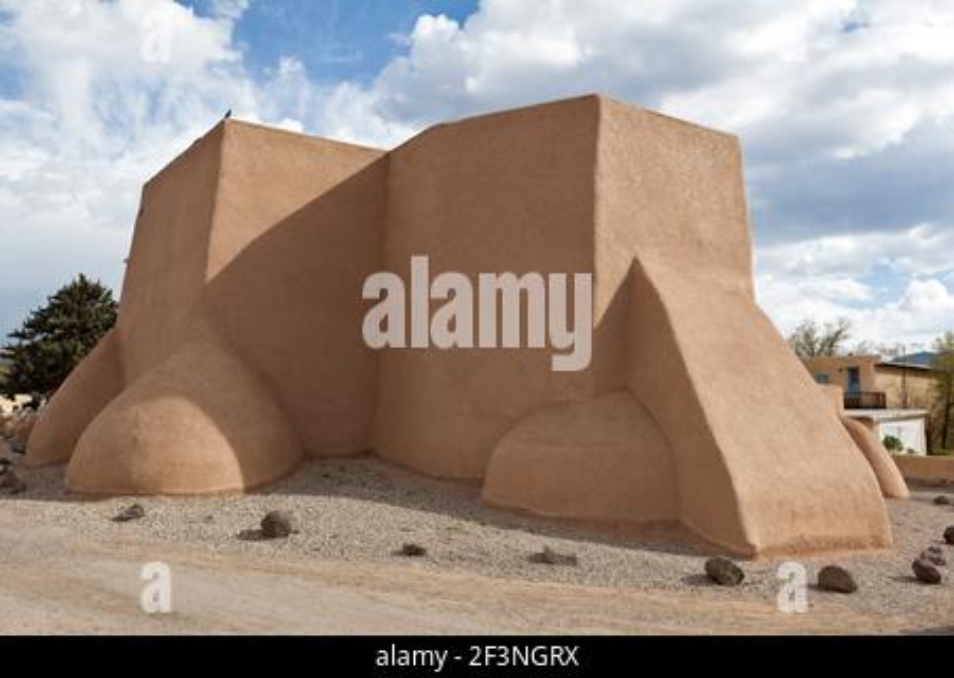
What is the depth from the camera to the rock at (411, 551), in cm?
854.7
